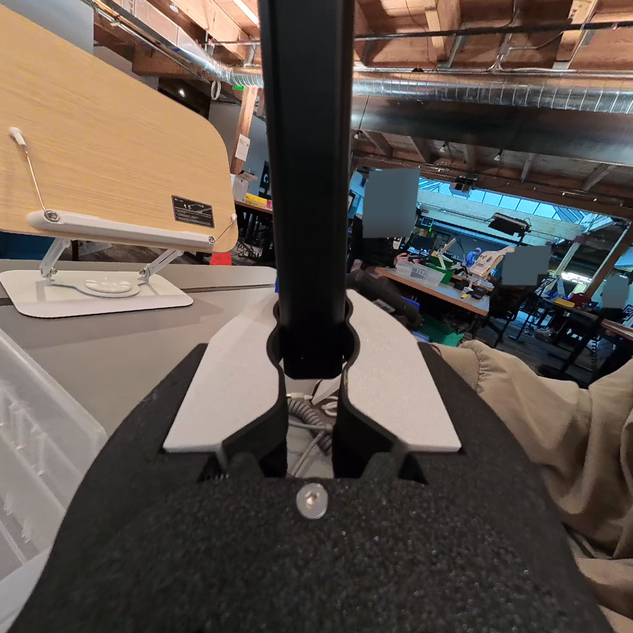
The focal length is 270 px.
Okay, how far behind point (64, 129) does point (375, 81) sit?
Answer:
It's 3265 mm farther away.
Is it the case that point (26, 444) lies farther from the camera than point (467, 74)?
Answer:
no
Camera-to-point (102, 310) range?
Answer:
382 mm from the camera.
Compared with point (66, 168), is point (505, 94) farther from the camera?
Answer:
yes
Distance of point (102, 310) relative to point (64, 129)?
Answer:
Estimated: 223 mm.
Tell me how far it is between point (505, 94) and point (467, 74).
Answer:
Around 509 mm, point to point.
